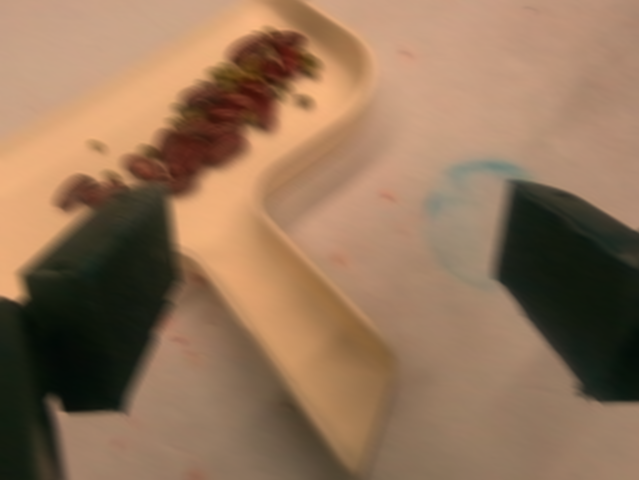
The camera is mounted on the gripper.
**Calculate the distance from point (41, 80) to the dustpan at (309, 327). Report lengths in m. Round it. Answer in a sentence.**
Between point (41, 80) and the dustpan at (309, 327), the distance is 0.17m.

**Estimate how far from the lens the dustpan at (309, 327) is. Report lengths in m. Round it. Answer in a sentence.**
The dustpan at (309, 327) has a depth from the camera of 0.14m.

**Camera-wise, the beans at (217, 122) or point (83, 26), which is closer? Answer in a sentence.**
Comparing the beans at (217, 122) with point (83, 26), the nearer to the camera is the beans at (217, 122).

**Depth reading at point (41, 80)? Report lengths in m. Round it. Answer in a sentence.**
Seen from the camera, point (41, 80) lies at a depth of 0.21m.

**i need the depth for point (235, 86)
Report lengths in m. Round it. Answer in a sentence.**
Point (235, 86) appears at a camera distance of 0.19m.

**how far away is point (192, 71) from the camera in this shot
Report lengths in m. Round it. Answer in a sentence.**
The z-distance from the camera to point (192, 71) is 0.20m.

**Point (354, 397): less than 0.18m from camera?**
yep

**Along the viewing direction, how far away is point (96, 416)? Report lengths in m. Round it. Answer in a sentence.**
The distance between the camera and point (96, 416) comes out to 0.13m.

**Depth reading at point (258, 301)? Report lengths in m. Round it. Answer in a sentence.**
Measured from the camera, point (258, 301) is 0.15m away.

